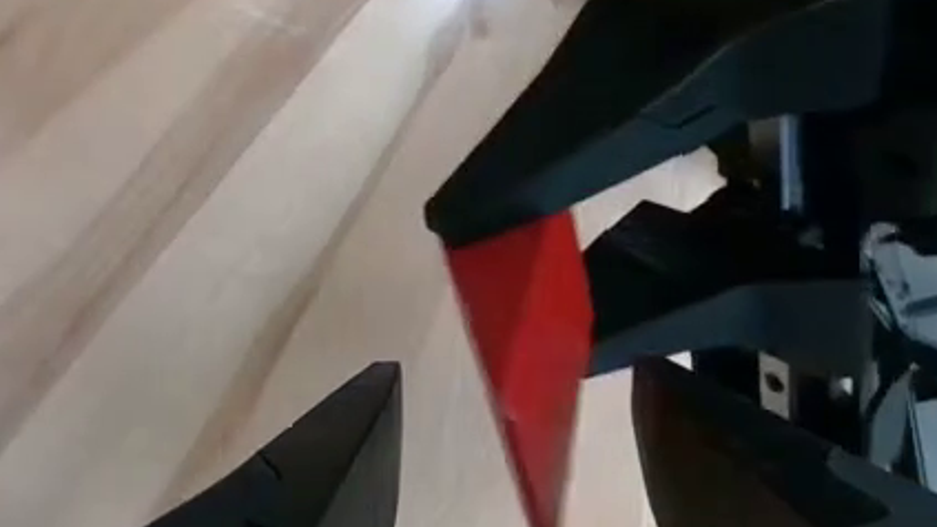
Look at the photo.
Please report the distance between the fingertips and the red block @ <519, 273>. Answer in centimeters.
1.7 centimeters.
